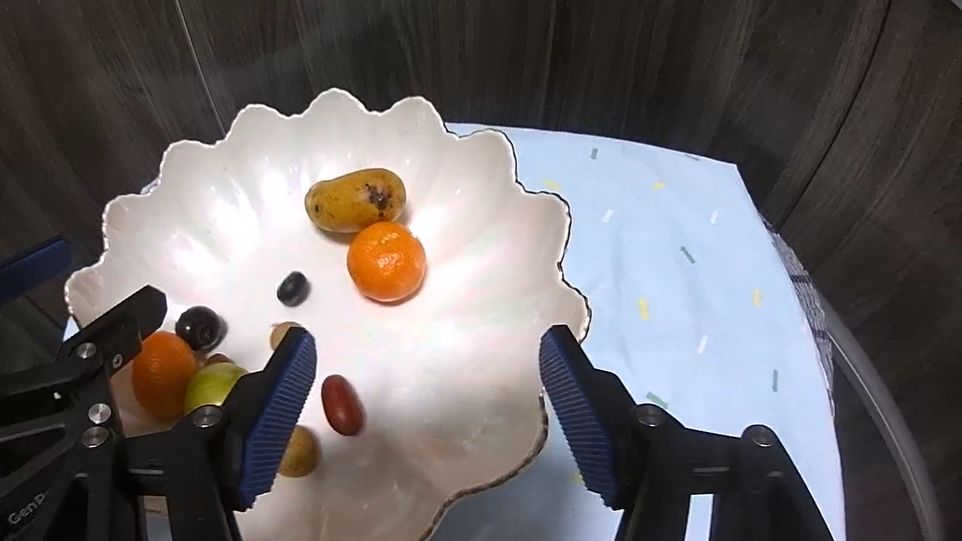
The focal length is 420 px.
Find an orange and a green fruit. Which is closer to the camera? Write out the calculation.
Orange: at (385, 262), depth ≈ 22.4 cm
Green fruit: at (212, 383), depth ≈ 16.3 cm
Comparison: 16.3 < 22.4
Answer: green fruit
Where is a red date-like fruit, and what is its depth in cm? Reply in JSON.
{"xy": [344, 408], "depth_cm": 18.8}
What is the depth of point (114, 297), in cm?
19.9
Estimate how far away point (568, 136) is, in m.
0.345
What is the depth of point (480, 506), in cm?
17.0
